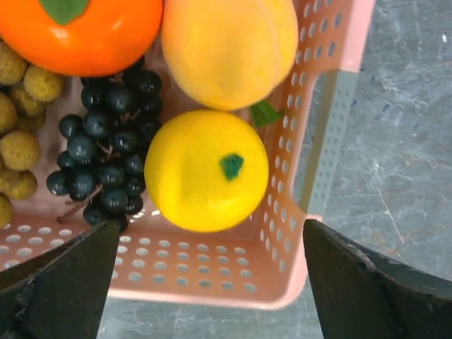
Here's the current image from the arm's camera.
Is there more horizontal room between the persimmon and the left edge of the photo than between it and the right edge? No
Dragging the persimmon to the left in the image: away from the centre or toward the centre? Away from the centre
